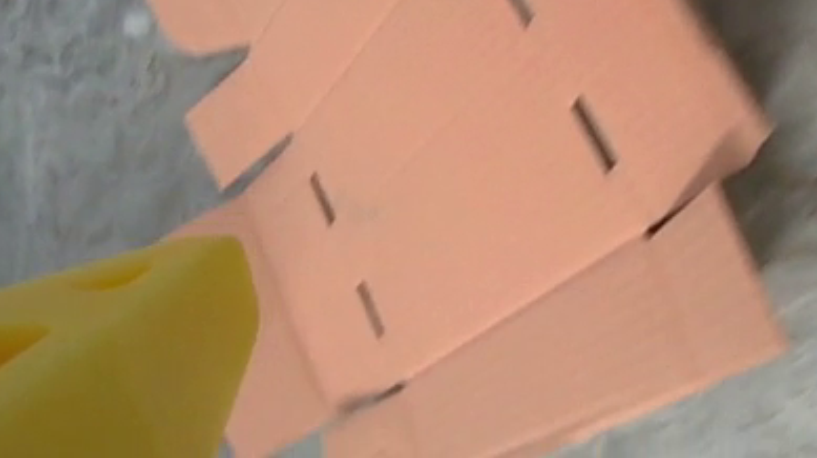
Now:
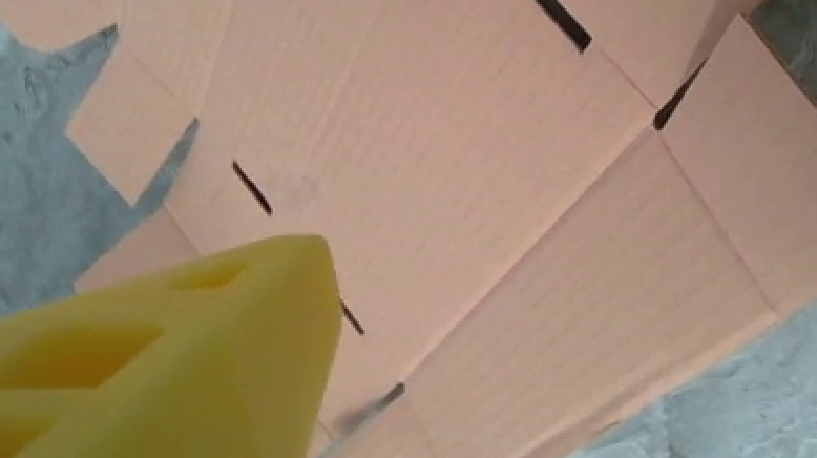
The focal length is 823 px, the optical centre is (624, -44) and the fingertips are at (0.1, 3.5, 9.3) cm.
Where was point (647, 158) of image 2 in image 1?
[635, 255]
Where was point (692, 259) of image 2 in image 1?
[652, 331]
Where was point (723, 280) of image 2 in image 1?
[670, 351]
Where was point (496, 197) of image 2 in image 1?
[520, 256]
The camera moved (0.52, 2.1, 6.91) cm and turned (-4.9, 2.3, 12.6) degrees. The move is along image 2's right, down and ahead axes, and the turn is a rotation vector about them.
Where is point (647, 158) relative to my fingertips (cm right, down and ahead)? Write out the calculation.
In image 1: (635, 255)
Lens distortion: small, but the point shifts too little to triangulate reliably
Depth by eye ≈ 15.8 cm
Right of the camera = (x - centre x) × depth / focal length = (647 - 624) × 15.8 / 823 = 0.4 cm
Down from the camera = (y - centre y) × depth / focal length = (158 - (-44)) × 15.8 / 823 = 3.9 cm
Offset = (right, down, depth) - fingertips = (0.4, 3.9, 15.8) - (0.1, 3.5, 9.3) = (0.3, 0.4, 6.5) cm
Is that point where the fingertips would close? no
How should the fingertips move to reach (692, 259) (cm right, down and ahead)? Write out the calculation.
In image 1: (652, 331)
Lens distortion: small, but the point shifts too little to triangulate reliably
Depth by eye ≈ 16.2 cm
Right of the camera = (x - centre x) × depth / focal length = (692 - 624) × 16.2 / 823 = 1.3 cm
Down from the camera = (y - centre y) × depth / focal length = (259 - (-44)) × 16.2 / 823 = 6.0 cm
Offset = (right, down, depth) - fingertips = (1.3, 6.0, 16.2) - (0.1, 3.5, 9.3) = (1.2, 2.5, 6.9) cm
Is that point where the fingertips would close? no
